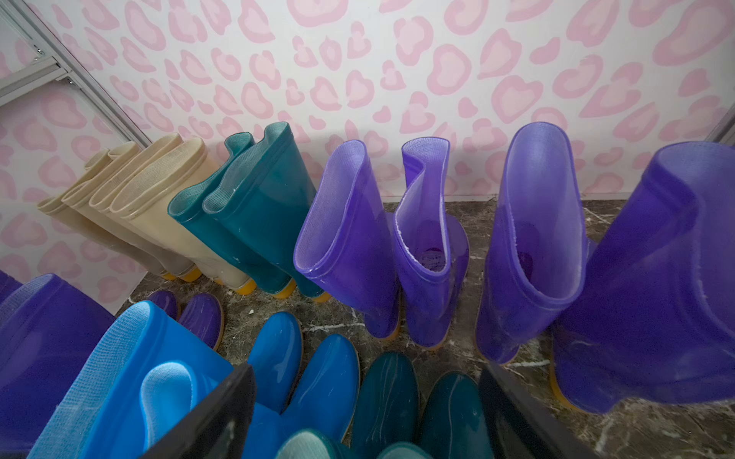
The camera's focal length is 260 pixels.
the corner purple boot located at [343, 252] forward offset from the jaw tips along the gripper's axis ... 134 mm
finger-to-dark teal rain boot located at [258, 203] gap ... 278 mm
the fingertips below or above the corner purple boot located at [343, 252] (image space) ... Below
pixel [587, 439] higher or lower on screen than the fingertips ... Lower
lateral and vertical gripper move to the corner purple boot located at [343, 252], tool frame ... Left: 21 mm, down: 31 mm
